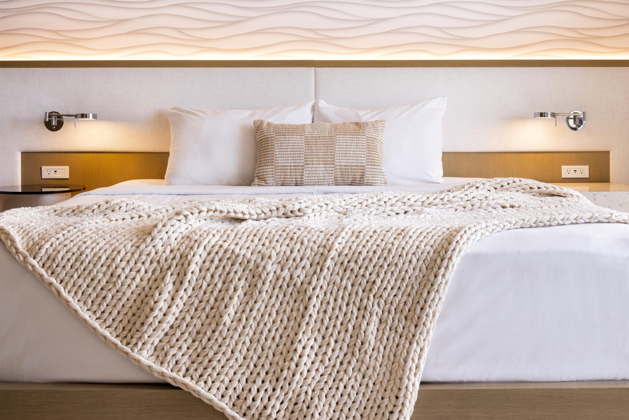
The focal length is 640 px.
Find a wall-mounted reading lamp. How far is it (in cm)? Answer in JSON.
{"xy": [58, 119], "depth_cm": 276.9}
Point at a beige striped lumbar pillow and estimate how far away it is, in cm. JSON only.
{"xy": [320, 154], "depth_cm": 230.3}
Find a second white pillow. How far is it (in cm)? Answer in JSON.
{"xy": [220, 142], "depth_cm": 245.7}
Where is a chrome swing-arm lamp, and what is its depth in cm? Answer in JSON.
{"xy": [570, 118], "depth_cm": 277.5}
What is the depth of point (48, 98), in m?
2.77
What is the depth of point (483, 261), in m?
1.41
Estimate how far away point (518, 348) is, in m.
1.39
